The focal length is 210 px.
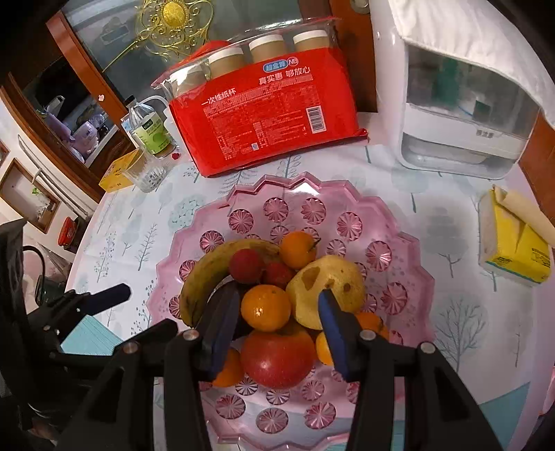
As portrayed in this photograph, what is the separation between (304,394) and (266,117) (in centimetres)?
34.4

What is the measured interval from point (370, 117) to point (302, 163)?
0.188 metres

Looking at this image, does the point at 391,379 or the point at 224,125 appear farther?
the point at 224,125

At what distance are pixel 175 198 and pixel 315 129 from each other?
0.931 feet

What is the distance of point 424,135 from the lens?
0.189 meters

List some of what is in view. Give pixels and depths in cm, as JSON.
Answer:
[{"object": "orange", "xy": [265, 307], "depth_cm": 16.0}, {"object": "yellow pear", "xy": [333, 281], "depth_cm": 15.7}]

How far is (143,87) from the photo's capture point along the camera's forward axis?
38.2cm

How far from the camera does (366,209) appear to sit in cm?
19.0

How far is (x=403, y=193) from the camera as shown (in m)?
0.252

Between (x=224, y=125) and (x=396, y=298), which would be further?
(x=224, y=125)

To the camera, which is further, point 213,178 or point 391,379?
point 213,178

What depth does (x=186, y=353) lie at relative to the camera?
6.5cm

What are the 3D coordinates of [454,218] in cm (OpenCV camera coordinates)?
(24.0, -2.8, 21.3)

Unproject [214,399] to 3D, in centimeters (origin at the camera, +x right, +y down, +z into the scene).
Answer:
(-6.1, 15.4, 15.3)

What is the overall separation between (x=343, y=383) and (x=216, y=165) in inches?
13.51

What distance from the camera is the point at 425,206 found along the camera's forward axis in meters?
0.234

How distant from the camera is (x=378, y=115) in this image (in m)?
0.339

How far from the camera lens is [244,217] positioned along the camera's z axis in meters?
0.245
